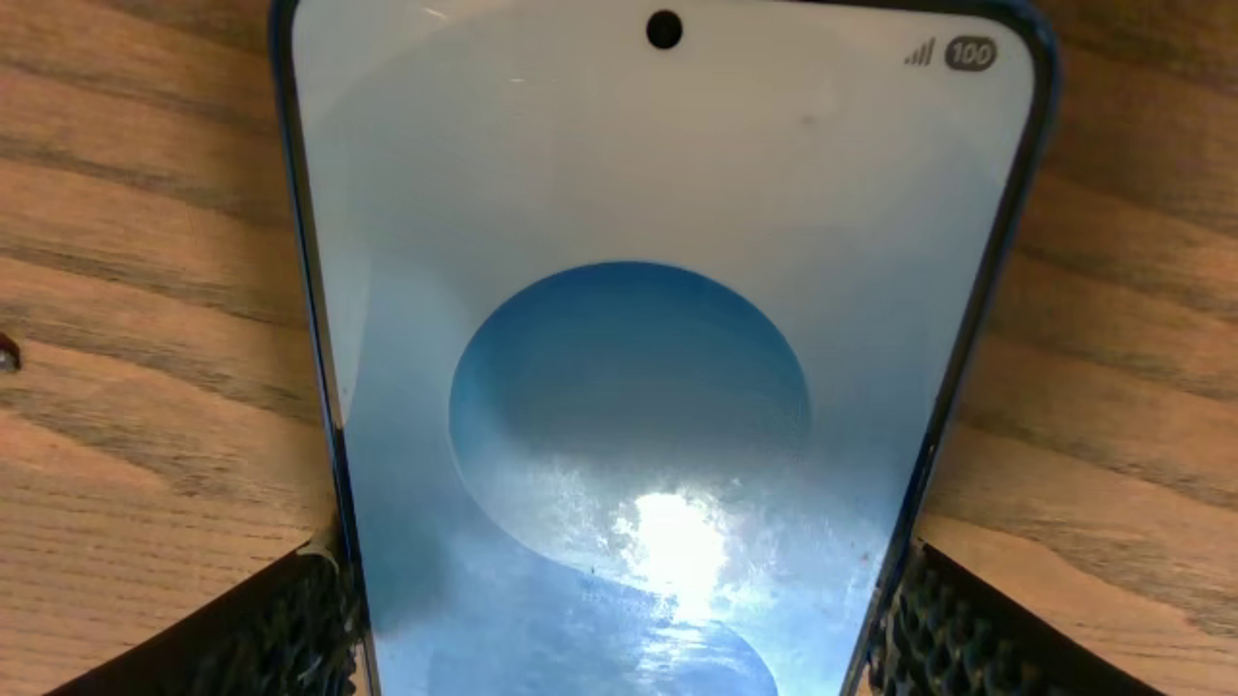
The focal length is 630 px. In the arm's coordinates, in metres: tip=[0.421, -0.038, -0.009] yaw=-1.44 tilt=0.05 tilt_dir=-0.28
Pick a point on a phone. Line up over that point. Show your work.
Phone: pixel (660, 202)
Where the gripper would land: (617, 571)
Gap right in the picture ≈ 0.003 m
Gap up in the picture ≈ 0.057 m
Picture right, in the arm's axes = (cos(yaw), sin(yaw)) = (cos(-1.44), sin(-1.44)) = (0.130, -0.991)
Picture up, in the arm's axes = (-sin(yaw), cos(yaw)) = (0.991, 0.130)
Move = gap right × picture right + gap up × picture up = 0.003 × (0.130, -0.991) + 0.057 × (0.991, 0.130) = (0.057, 0.004) m
Goal = tip + move = (0.421, -0.038) + (0.057, 0.004) = (0.478, -0.034) m
Distance to move = √(0.057² + 0.004²) = 0.057 m
Lined up before moving (within 0.02 m)? 0.057 ≥ 0.02, so no
